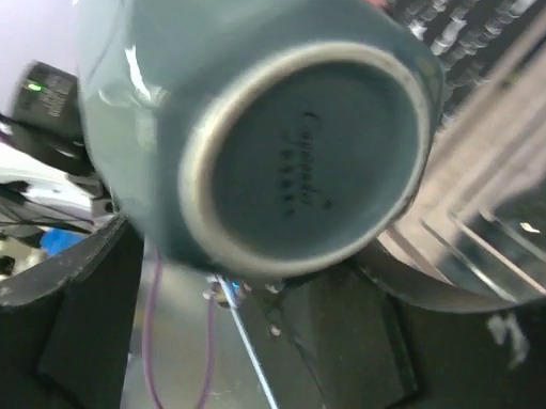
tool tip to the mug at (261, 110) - 4 inches
